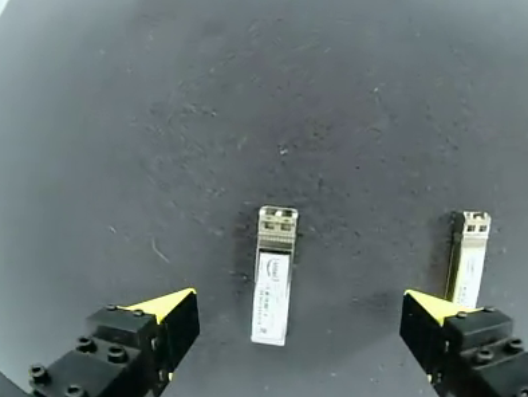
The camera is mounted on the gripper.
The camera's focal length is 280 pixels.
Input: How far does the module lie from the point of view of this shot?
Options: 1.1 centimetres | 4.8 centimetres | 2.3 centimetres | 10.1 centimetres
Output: 10.1 centimetres
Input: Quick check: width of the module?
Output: 1.4 centimetres
